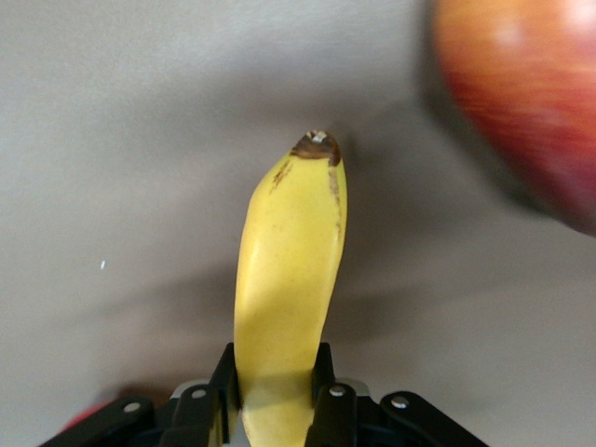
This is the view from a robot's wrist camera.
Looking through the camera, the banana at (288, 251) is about 11.2 cm away.
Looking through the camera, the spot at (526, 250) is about 17.0 cm away.
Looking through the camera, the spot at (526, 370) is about 20.2 cm away.
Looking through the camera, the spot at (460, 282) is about 17.9 cm away.
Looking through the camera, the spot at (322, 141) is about 10.8 cm away.
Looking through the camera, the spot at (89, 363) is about 20.7 cm away.
